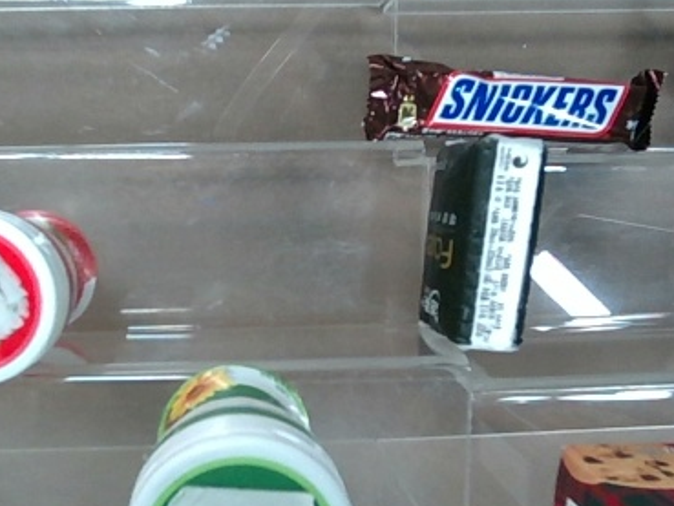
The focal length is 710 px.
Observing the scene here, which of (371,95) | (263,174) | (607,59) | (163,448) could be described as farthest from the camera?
(607,59)

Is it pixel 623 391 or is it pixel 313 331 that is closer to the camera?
pixel 623 391

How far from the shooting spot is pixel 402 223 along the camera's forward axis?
15.47 inches

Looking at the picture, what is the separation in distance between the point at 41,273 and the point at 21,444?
0.669 ft

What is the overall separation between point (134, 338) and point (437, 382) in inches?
7.19

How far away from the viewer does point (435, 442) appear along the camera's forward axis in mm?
266

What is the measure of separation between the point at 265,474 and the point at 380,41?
0.284 metres

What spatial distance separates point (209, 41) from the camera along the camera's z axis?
0.372m

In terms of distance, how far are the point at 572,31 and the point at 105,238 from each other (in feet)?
0.906

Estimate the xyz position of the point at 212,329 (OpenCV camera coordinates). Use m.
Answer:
(-0.068, 0.042, 0.380)

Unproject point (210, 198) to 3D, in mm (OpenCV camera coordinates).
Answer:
(-68, -29, 376)

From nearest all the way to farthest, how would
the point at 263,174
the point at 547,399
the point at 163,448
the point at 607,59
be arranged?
the point at 163,448 < the point at 547,399 < the point at 263,174 < the point at 607,59

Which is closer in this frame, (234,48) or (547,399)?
(547,399)

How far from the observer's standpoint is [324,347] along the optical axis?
373mm

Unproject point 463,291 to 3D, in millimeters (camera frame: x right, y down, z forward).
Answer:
(45, 14, 261)

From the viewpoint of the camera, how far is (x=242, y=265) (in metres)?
0.381

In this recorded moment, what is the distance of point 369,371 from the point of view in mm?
255

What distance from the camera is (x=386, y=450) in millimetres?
264

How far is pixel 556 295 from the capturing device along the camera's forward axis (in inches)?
15.99

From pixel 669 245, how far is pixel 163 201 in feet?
0.919

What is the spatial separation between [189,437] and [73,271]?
0.347 ft

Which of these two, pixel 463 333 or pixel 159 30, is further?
pixel 159 30

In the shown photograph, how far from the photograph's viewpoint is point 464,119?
34.8 cm
